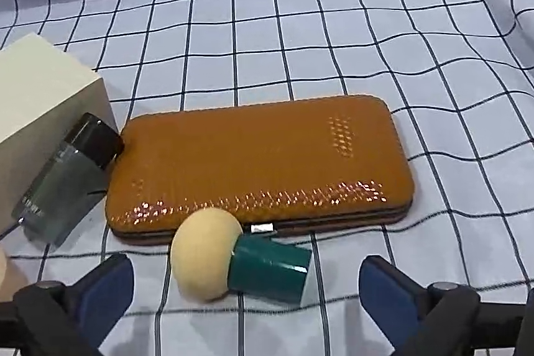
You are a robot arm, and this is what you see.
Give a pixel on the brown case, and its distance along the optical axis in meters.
(262, 168), 0.226 m
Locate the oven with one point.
I don't see an oven.
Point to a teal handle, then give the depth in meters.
(270, 269), 0.180 m
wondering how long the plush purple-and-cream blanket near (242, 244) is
I can't find the plush purple-and-cream blanket in this picture.
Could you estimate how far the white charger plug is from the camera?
No white charger plug in view, so I can't say.
